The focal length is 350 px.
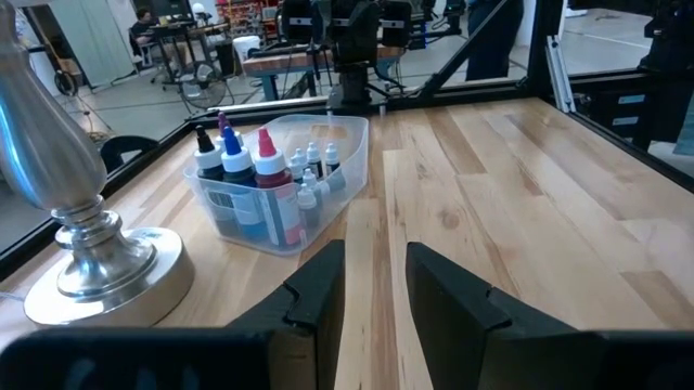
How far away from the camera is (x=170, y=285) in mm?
300

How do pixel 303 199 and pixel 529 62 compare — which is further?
pixel 529 62

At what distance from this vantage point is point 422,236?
340 mm

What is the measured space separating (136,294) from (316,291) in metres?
0.273

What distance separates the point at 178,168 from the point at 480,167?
1.537ft

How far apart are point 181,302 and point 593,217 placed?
388mm

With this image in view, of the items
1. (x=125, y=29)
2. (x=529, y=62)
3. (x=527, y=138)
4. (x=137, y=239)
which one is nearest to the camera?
(x=137, y=239)

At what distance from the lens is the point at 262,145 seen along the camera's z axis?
0.328 m

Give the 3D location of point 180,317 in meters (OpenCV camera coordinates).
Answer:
(-0.141, 0.100, 0.291)

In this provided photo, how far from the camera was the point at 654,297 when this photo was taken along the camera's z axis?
24.7cm

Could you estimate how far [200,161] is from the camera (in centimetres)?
35.1

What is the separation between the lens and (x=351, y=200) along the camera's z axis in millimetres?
415

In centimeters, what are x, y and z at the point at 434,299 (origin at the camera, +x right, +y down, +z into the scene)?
(2.0, 2.4, 8.2)

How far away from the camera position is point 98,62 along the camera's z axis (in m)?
4.060

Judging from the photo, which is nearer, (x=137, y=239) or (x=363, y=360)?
(x=363, y=360)

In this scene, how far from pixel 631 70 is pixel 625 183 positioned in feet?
1.647

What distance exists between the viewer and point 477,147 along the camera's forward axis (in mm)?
489
